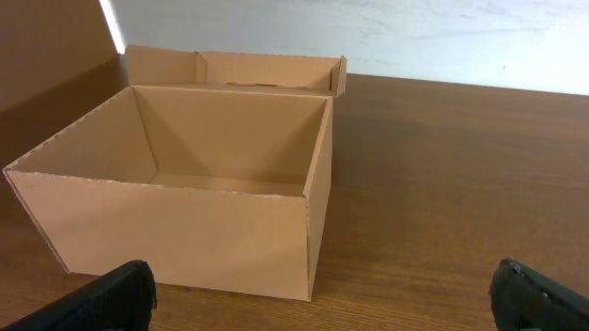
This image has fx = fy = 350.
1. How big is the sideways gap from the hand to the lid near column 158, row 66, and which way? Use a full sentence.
The sideways correction needed to align the end effector with the lid near column 158, row 66 is 0.180 m left.
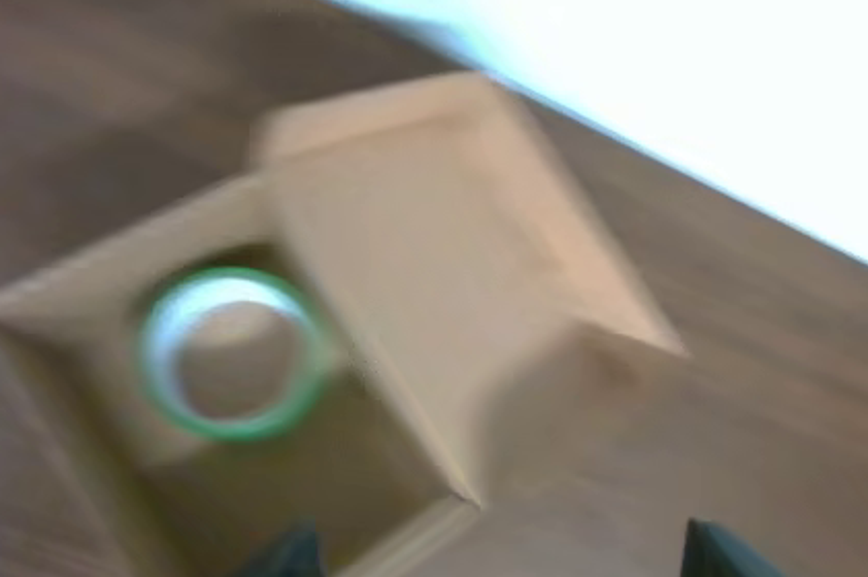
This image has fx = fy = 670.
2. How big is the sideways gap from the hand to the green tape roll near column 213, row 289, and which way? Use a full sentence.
The sideways correction needed to align the end effector with the green tape roll near column 213, row 289 is 0.164 m left.
